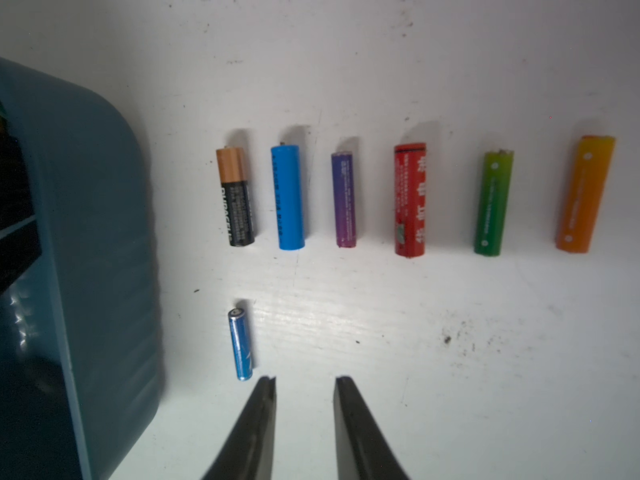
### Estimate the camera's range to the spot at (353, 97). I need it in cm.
12.7 centimetres

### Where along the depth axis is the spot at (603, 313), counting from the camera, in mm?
134 millimetres

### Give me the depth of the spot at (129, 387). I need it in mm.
149 millimetres

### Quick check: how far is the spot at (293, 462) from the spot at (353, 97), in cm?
22.0 centimetres

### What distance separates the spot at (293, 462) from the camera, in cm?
18.9 centimetres

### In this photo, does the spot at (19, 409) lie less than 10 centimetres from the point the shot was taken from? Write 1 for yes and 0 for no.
0

